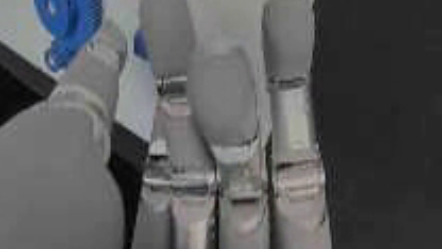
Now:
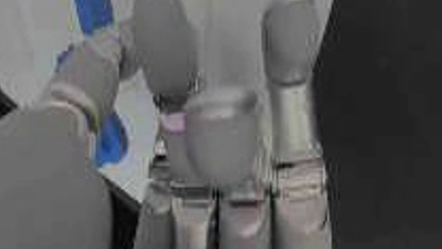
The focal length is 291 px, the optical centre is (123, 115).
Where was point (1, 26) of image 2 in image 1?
out of view
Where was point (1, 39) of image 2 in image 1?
out of view
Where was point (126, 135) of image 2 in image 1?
out of view
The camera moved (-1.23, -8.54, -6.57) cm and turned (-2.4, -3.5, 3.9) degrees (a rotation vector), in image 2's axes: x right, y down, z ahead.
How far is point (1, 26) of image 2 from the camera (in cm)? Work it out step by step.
In image 1: out of view, so can't triangulate
Estimated depth ≈ 29.3 cm
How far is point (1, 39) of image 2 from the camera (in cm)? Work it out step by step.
In image 1: out of view, so can't triangulate
Estimated depth ≈ 31.0 cm
